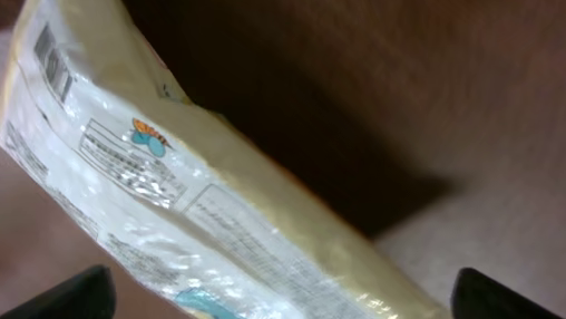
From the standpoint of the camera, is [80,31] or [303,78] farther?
[303,78]

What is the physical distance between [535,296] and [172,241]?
0.519ft

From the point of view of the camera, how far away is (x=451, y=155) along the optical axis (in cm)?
14.5

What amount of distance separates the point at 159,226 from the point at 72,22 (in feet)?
0.263

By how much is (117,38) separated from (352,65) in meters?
0.087

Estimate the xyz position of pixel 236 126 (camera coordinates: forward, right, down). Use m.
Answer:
(0.170, -0.022, -0.015)

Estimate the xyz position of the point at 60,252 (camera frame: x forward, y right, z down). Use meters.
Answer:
(0.256, -0.158, 0.066)

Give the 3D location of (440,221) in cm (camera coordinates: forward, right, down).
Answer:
(15.7, 6.9, 2.7)

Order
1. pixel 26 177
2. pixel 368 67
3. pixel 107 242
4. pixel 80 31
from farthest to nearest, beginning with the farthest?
pixel 26 177
pixel 107 242
pixel 368 67
pixel 80 31

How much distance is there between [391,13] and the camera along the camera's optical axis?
0.131 metres

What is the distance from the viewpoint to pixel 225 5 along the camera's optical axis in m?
0.148

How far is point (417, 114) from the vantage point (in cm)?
14.2

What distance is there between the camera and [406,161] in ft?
0.496

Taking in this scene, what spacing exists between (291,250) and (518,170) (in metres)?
0.093

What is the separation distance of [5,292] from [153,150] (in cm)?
28.8

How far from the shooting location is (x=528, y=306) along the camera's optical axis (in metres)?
0.072

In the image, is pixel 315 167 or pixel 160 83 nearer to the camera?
pixel 160 83

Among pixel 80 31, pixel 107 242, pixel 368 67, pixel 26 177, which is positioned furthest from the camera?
pixel 26 177

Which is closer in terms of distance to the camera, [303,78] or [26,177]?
[303,78]

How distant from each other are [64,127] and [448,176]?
15.1 cm

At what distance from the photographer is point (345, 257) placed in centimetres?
13.0

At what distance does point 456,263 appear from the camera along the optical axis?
6.41 inches

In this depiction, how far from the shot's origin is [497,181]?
0.143 meters
